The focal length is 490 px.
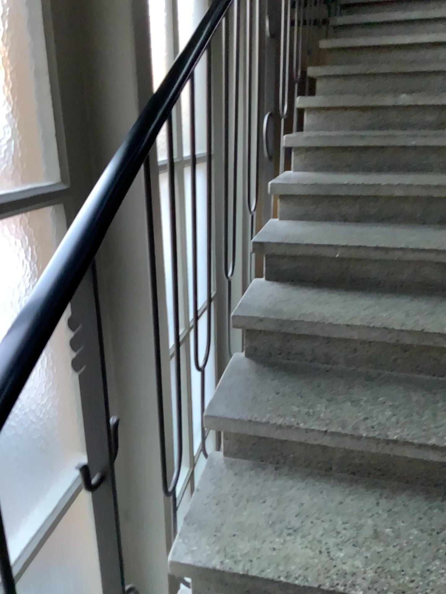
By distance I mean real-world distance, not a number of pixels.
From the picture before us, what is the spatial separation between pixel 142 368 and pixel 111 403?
186 mm

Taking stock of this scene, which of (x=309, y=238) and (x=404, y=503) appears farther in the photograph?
(x=309, y=238)

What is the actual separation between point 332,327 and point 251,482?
519mm

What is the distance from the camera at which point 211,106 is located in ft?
4.27

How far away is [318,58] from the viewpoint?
3.04 m

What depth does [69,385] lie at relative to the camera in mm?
1630

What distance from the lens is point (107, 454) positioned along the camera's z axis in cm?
76

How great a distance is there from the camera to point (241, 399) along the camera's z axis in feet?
4.50

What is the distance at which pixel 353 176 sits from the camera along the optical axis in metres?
2.01

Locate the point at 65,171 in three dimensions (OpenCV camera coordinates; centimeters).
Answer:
(-42, -32, 131)

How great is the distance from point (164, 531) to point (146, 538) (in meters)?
0.08

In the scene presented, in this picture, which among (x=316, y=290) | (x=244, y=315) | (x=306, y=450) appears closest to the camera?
(x=306, y=450)

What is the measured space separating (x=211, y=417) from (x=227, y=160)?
765 millimetres

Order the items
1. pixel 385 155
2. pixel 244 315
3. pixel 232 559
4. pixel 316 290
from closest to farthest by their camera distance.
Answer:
1. pixel 232 559
2. pixel 244 315
3. pixel 316 290
4. pixel 385 155

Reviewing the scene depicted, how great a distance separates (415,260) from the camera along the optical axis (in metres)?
1.65

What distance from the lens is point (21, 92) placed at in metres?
1.22

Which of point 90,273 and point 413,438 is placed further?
point 413,438

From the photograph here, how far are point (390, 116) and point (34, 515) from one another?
2.24 m

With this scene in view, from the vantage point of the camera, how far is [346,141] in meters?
2.19

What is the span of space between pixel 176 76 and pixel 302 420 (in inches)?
34.5

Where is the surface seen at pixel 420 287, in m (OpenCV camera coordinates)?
(0.69, -0.01, 1.69)

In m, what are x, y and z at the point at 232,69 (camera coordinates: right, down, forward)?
(0.03, -0.65, 1.43)

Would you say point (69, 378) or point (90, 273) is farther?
point (69, 378)
